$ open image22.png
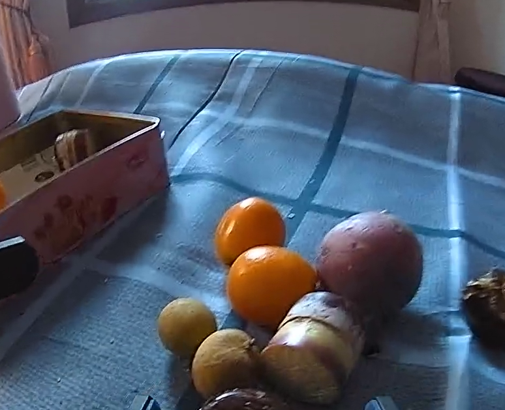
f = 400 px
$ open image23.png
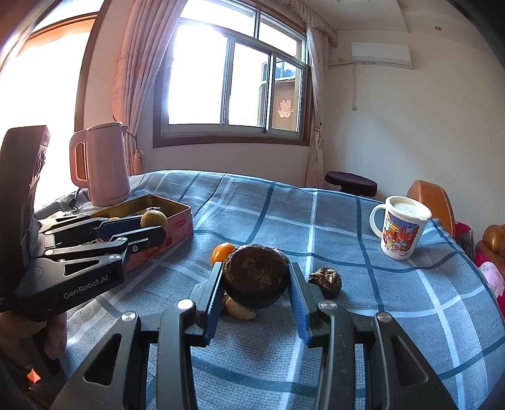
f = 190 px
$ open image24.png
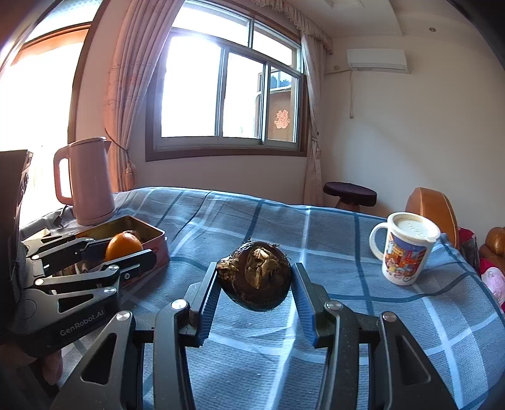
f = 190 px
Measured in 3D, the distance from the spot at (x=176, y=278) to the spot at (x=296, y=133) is 2264 mm.
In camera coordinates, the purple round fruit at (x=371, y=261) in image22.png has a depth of 154 mm.
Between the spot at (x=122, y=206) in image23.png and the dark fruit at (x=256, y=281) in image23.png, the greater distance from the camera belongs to the spot at (x=122, y=206) in image23.png.
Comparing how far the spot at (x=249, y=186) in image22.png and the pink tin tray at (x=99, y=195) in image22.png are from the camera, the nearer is the pink tin tray at (x=99, y=195) in image22.png.
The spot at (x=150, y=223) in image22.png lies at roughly 250 mm from the camera.
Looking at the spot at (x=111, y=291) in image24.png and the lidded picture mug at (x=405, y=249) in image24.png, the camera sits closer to the spot at (x=111, y=291) in image24.png.
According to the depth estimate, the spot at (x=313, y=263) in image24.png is 300 mm from the camera.
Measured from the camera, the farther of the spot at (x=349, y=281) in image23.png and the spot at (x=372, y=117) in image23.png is the spot at (x=372, y=117) in image23.png.
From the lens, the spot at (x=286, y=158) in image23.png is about 2071 mm away.
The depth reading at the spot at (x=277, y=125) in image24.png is 1991 mm.
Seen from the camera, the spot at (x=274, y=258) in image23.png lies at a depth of 108 mm.
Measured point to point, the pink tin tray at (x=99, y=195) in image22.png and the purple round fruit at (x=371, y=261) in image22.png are 172 mm apart.
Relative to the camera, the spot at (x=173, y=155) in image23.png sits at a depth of 1221 mm.
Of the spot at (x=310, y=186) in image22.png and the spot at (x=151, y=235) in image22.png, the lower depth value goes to the spot at (x=151, y=235) in image22.png.
